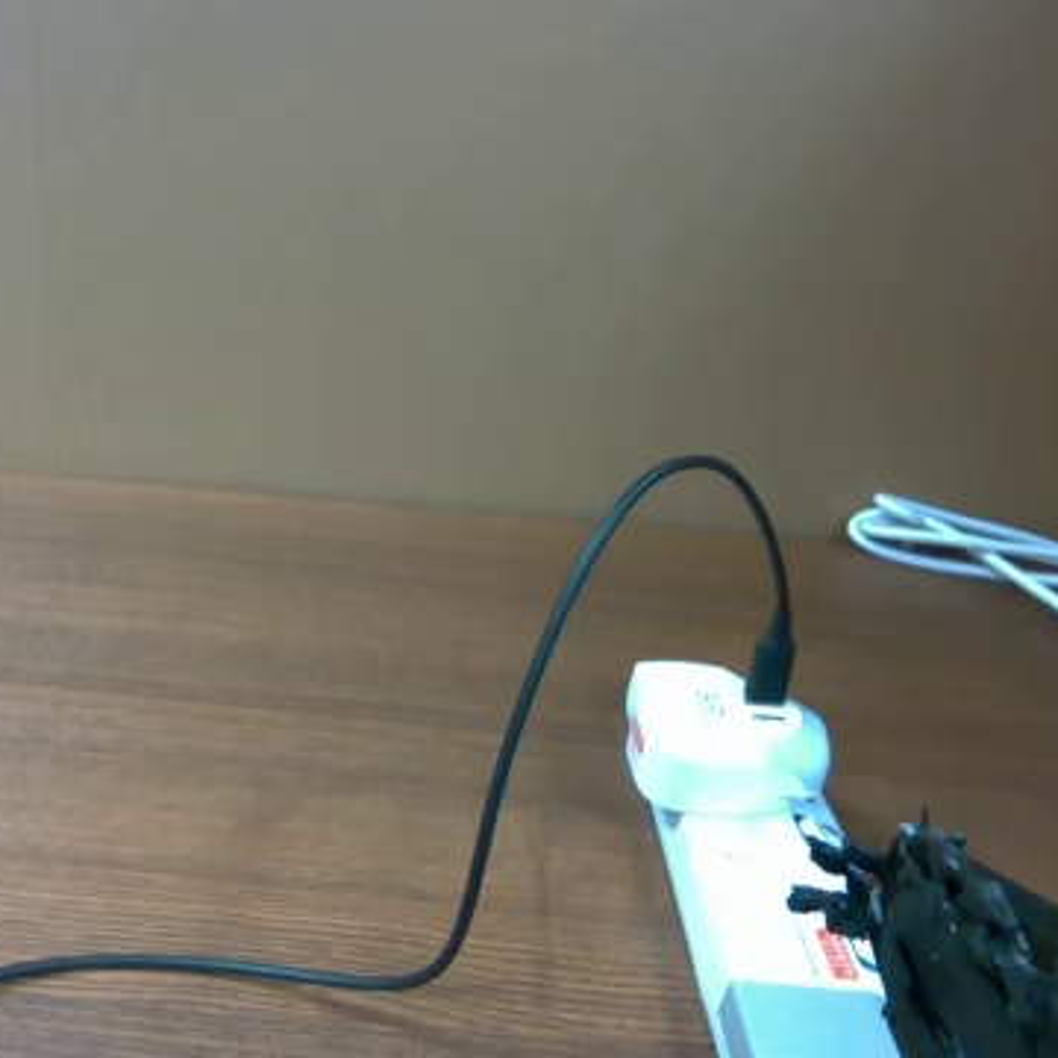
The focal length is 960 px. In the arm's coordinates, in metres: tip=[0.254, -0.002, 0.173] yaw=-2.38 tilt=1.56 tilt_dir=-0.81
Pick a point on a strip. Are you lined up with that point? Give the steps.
Strip: pixel (753, 839)
Spot straight below the gripper: below the picture
Offset right in the picture ≈ 0.132 m
Offset up in the picture ≈ 0.188 m
Picture right, in the arm's axes = (cos(yaw), sin(yaw)) = (cos(-2.38), sin(-2.38)) = (-0.724, -0.690)
Picture up, in the arm's axes = (-sin(yaw), cos(yaw)) = (0.690, -0.724)
Move = offset right × picture right + offset up × picture up = 0.132 × (-0.724, -0.690) + 0.188 × (0.690, -0.724) = (0.034, -0.227) m
New position = tip + move = (0.254, -0.002) + (0.034, -0.227) = (0.288, -0.229) m
Distance to move = √(0.034² + (-0.227)²) = 0.230 m
Lined up (within 0.02 m)? 0.230 ≥ 0.02, so no
